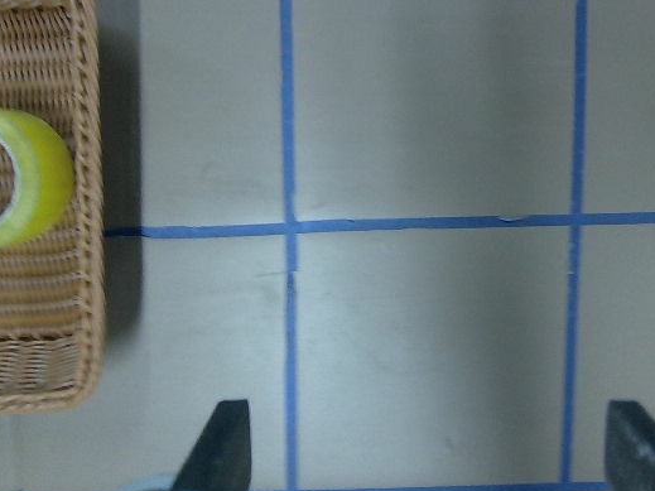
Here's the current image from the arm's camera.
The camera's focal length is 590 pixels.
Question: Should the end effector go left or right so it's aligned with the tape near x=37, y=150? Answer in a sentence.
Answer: The tape near x=37, y=150 is positioned to the gripper's left.

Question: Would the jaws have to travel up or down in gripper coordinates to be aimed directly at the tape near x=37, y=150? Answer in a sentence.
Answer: Move the gripper up.

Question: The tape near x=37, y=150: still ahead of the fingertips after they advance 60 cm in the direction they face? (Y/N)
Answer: N

